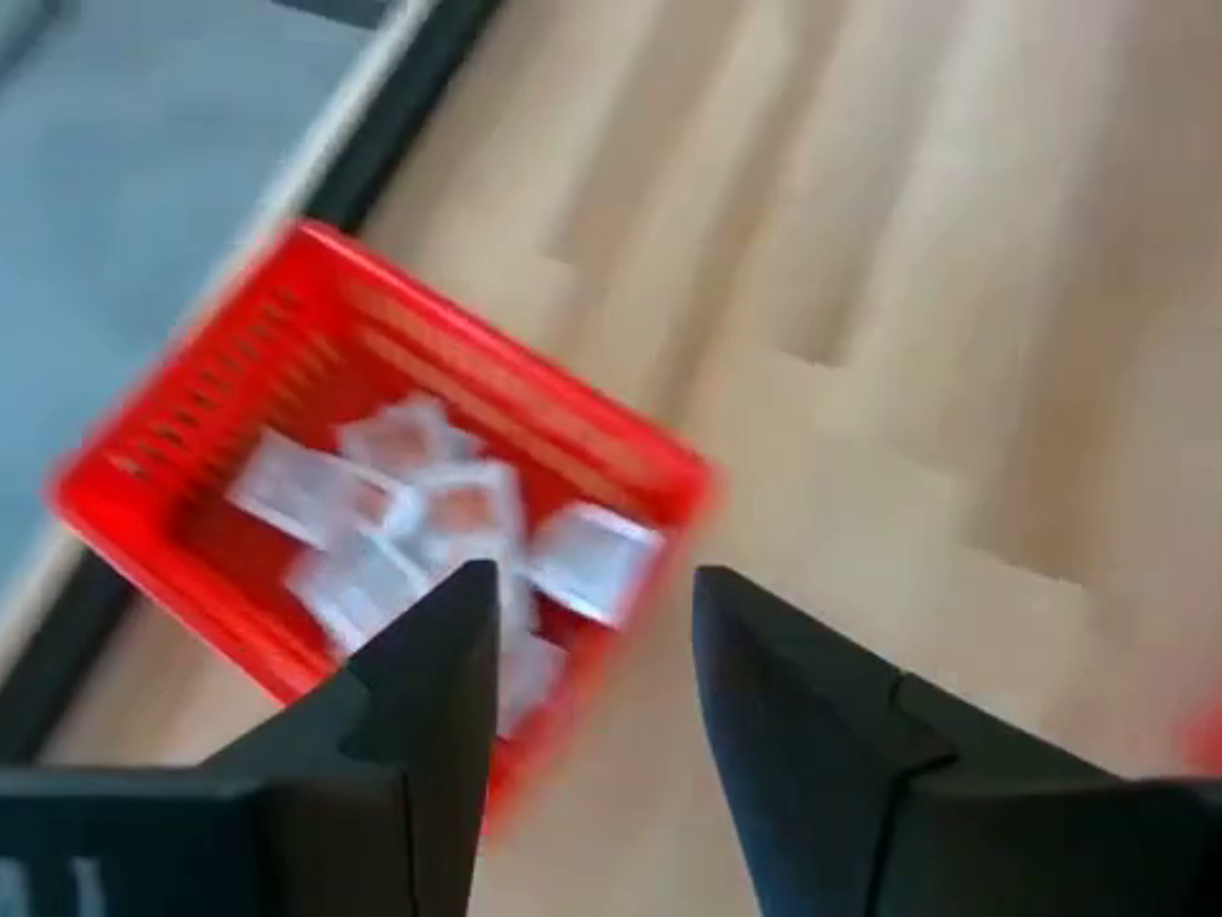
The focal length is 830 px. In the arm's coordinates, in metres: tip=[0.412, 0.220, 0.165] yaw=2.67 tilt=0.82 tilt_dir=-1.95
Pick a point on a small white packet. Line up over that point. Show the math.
Small white packet: pixel (594, 548)
Where the gripper would land: (621, 761)
Error right in the image: about -0.006 m
Error up in the image: about 0.060 m
Image right, in the arm's axes = (cos(yaw), sin(yaw)) = (cos(2.67), sin(2.67)) = (-0.891, 0.454)
Image up, in the arm's axes = (-sin(yaw), cos(yaw)) = (-0.454, -0.891)
Move = error right * image right + error up * image up = -0.006 * (-0.891, 0.454) + 0.060 * (-0.454, -0.891) = (-0.022, -0.056) m
Goal = tip + move = (0.412, 0.220) + (-0.022, -0.056) = (0.390, 0.164) m
Distance to move = sqrt((-0.022)^2 + (-0.056)^2) = 0.060 m
Lined up already (within 0.02 m)? 0.060 >= 0.02, so no
